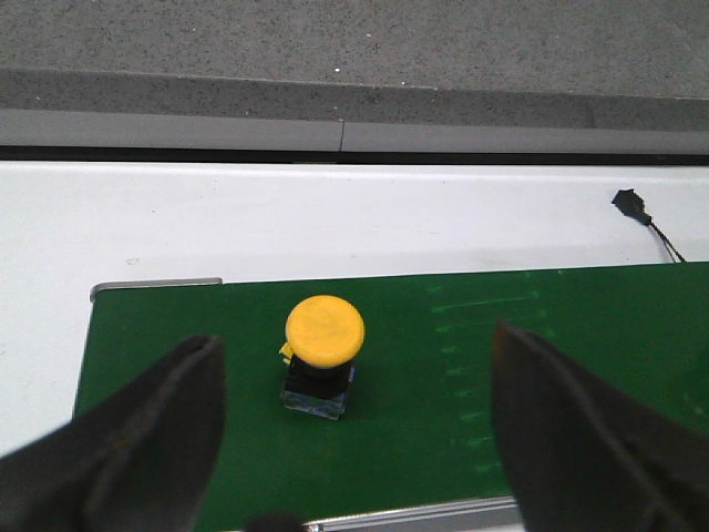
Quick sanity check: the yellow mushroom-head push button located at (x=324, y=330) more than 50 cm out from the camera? No.
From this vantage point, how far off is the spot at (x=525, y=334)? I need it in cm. About 10.5 cm.
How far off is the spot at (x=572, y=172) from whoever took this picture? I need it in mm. About 580 mm.
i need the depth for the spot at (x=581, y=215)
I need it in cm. About 54.0 cm.
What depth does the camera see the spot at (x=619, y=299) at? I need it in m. About 0.389 m.
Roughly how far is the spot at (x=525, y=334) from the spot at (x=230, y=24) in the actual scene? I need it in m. About 0.469 m.
